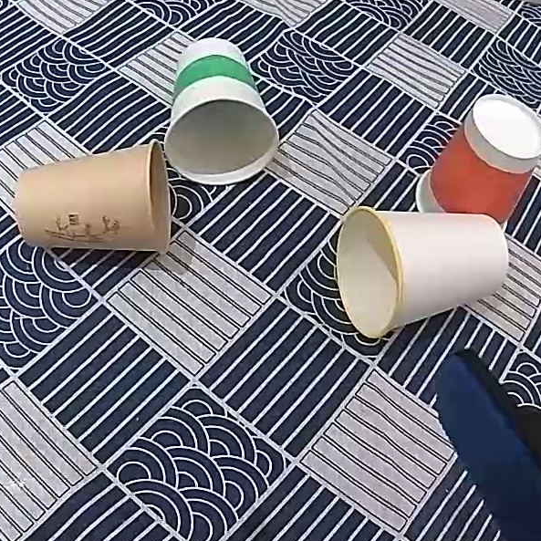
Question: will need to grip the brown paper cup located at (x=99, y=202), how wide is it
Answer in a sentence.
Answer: Side to side, the width of the brown paper cup located at (x=99, y=202) is about 2.1 inches.

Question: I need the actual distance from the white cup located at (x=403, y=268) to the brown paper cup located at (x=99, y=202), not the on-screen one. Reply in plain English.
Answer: Straight-line distance, the white cup located at (x=403, y=268) to the brown paper cup located at (x=99, y=202): 6.6 inches.

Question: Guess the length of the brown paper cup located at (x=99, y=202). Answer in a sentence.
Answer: The longest visible dimension of the brown paper cup located at (x=99, y=202) is 3.8 inches.

